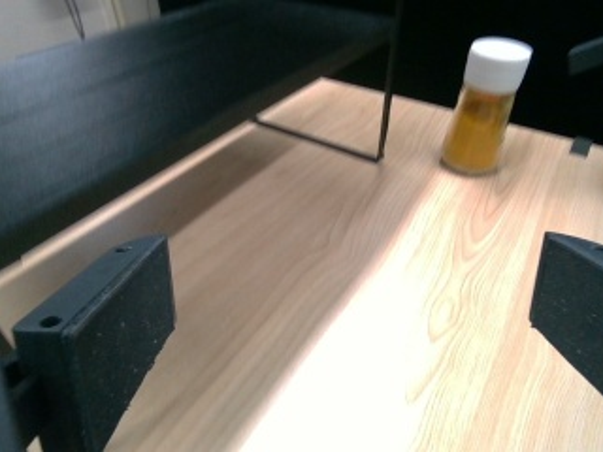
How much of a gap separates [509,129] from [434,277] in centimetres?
43.0

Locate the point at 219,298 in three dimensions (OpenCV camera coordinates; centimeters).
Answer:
(-7.9, 7.0, 39.8)

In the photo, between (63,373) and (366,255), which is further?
(366,255)

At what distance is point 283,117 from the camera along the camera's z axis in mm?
730

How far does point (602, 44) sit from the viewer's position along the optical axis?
502 mm

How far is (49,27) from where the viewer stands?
134.0 cm

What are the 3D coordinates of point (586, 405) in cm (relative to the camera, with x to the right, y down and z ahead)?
(22.4, 14.1, 31.6)

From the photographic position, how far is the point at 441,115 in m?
0.747

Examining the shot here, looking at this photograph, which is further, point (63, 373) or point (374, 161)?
point (374, 161)

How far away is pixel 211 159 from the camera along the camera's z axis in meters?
0.609

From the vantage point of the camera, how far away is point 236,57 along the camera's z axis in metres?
0.404

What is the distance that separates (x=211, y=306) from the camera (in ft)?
1.281

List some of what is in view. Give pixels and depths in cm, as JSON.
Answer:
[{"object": "white lid", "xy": [498, 64], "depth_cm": 48.5}]

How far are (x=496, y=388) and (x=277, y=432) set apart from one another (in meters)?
0.178

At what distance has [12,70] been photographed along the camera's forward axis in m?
0.360

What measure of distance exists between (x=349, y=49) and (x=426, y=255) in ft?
0.782

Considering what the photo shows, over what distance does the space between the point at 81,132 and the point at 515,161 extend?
0.593 metres

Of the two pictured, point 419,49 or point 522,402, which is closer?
point 522,402
